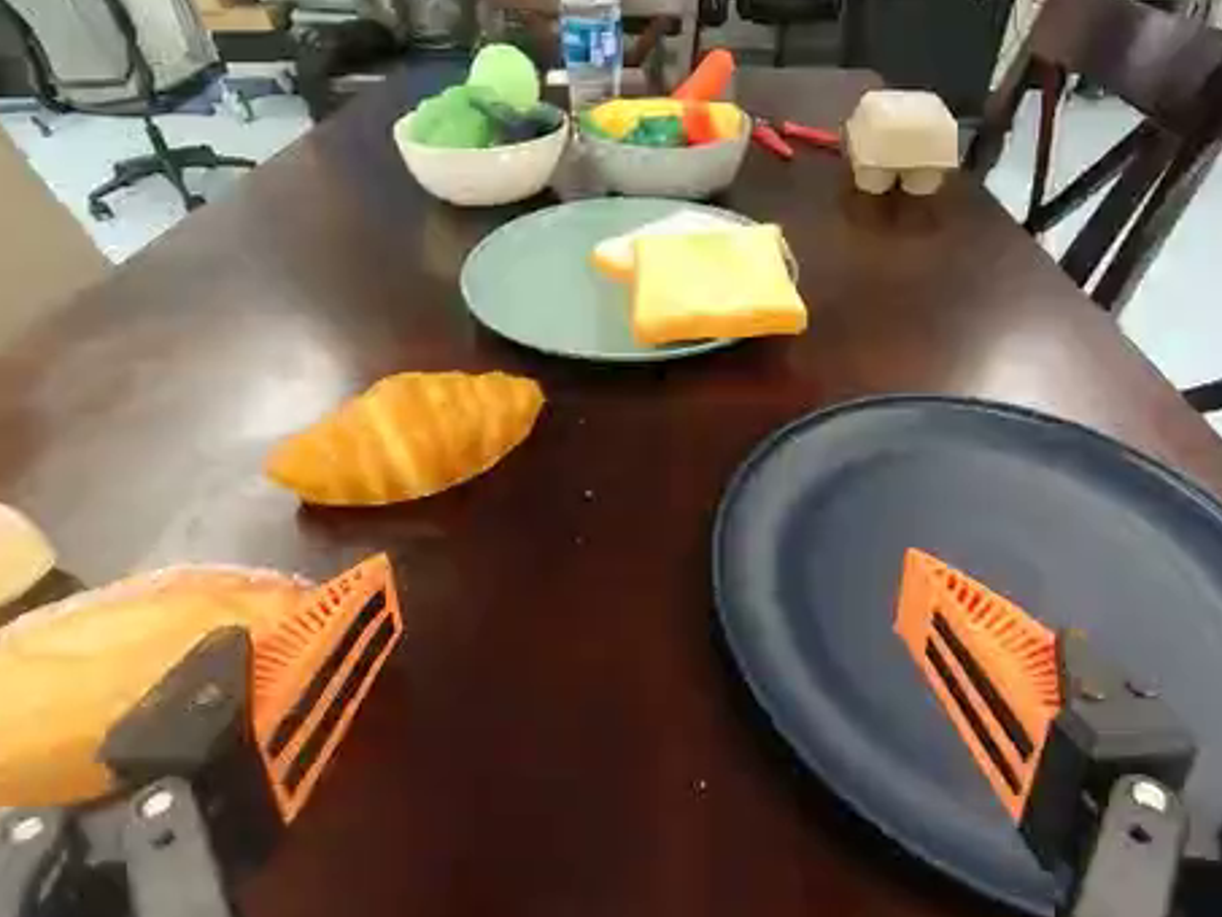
How long do you think the golden ridged croissant is? (Unit: cm) Return JSON.
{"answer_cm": 14.4}
Judging by the image, how wide do you think the golden ridged croissant is? (Unit: cm) Return JSON.
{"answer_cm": 6.7}
Please compare the round grey-green plate @ [532, 284] and the round navy plate @ [975, 473] and say which is nearer to the camera. Return JSON.
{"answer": "round navy plate"}
Camera-to-dark brown wooden tabletop range? (Unit: cm) Return JSON.
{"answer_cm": 21.2}
